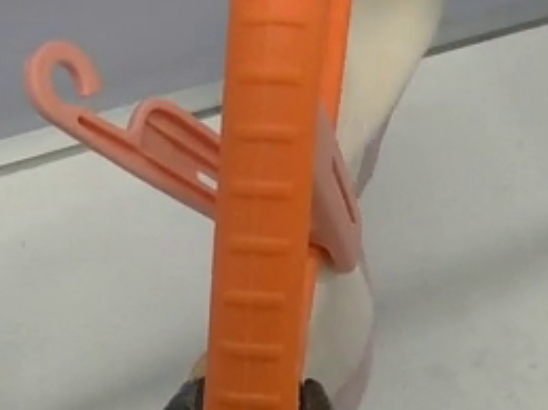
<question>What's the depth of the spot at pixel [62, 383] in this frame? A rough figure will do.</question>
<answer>That's 0.50 metres.</answer>
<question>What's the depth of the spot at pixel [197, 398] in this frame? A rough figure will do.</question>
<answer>That's 0.13 metres.</answer>
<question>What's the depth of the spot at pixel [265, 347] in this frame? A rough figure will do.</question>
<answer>That's 0.10 metres.</answer>
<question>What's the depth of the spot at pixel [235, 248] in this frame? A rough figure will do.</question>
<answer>That's 0.10 metres.</answer>
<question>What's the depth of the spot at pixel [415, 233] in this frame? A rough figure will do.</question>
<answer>That's 0.56 metres.</answer>
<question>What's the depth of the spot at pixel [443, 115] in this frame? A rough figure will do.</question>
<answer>That's 0.61 metres.</answer>
